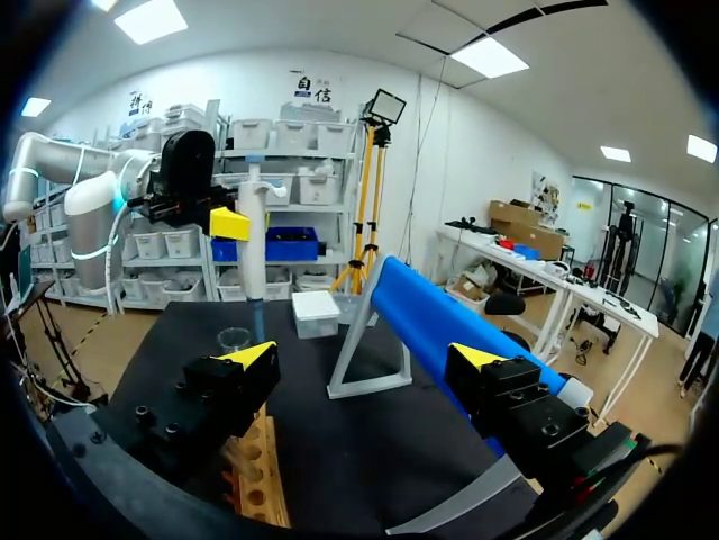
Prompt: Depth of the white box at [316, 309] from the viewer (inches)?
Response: It's 21.9 in away.

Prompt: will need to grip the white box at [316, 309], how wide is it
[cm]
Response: 10.6 cm

